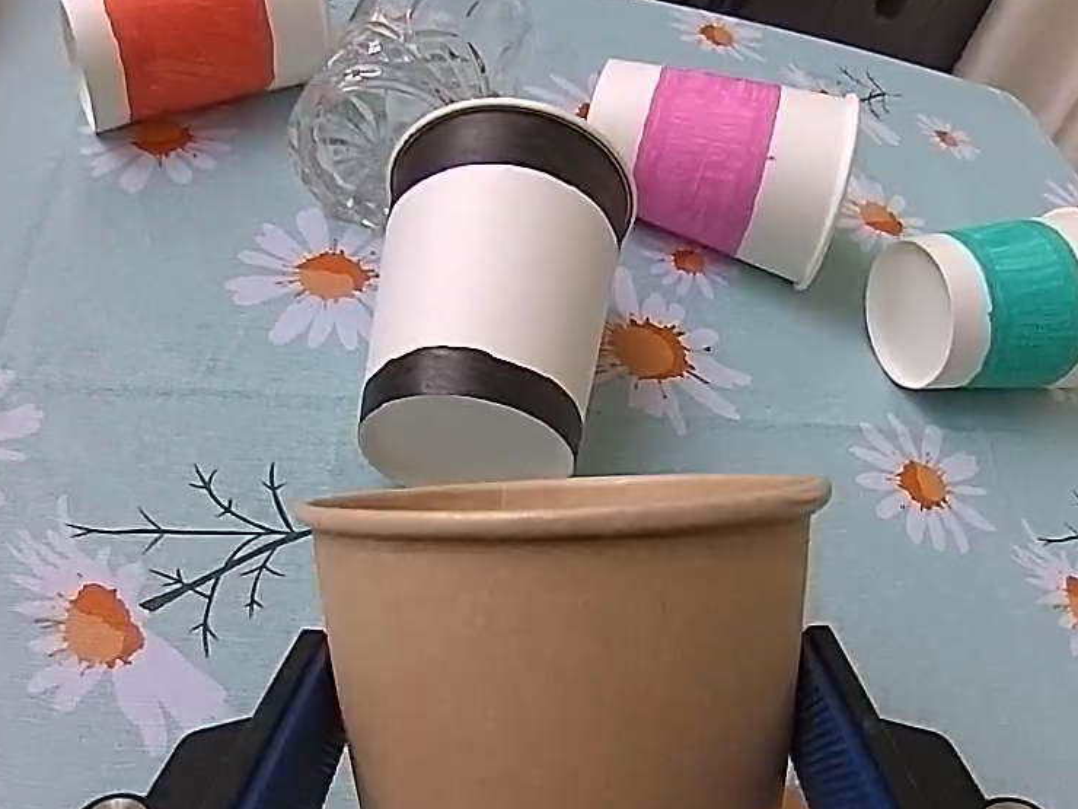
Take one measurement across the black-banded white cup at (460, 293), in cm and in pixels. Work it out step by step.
Real size ≈ 5.9 cm
Edge pixels: (378, 283), (608, 311)
Size in pixels = √((608 − 378)² + (311 − 283)²) = 232 px
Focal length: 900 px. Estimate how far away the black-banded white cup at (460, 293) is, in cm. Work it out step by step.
Depth = focal length × real size ÷ size in pixels = 900 × 5.9 ÷ 232 = 22.9 cm
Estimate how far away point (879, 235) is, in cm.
37.7
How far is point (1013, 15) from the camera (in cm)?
104.8
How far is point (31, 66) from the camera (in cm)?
30.7
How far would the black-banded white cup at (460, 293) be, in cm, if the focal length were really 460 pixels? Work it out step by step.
Depth = focal length × real size ÷ size in pixels = 460 × 5.9 ÷ 232 = 11.7 cm
